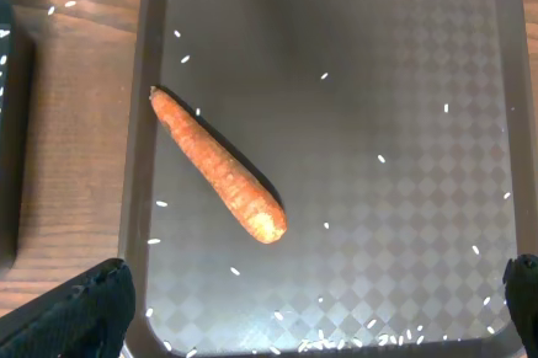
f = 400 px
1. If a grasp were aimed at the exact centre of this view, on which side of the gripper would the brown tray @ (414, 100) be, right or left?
right
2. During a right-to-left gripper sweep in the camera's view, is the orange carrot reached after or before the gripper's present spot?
after
